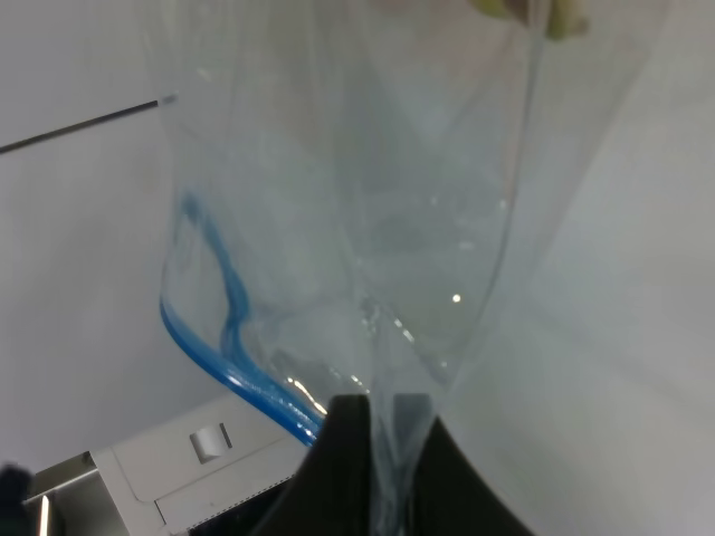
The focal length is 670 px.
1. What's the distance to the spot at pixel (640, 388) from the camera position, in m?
0.260
